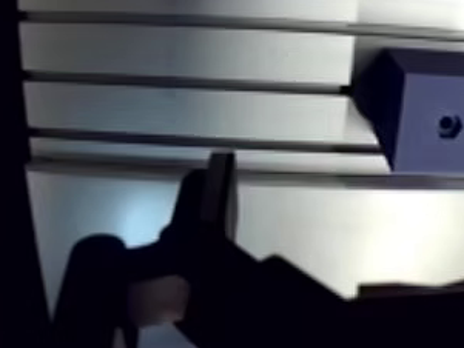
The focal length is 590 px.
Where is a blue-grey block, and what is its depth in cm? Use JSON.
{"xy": [426, 91], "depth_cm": 39.4}
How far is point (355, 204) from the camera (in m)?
0.49
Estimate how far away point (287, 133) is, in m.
0.48
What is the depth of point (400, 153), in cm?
40.7
